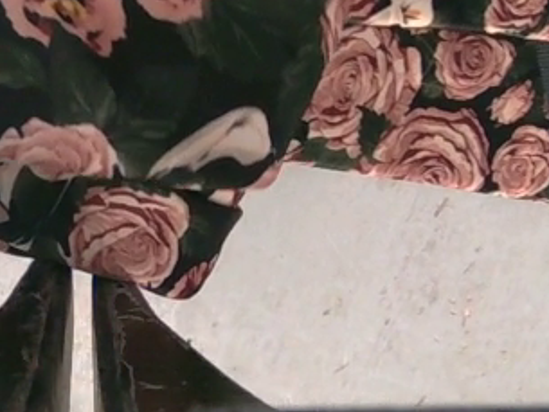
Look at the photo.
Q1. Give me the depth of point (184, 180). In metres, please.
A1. 0.115

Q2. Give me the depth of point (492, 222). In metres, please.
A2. 0.239

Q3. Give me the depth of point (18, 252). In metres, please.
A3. 0.117

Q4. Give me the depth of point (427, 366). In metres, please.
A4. 0.246

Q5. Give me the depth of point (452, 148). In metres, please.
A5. 0.210

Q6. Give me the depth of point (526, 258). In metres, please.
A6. 0.252

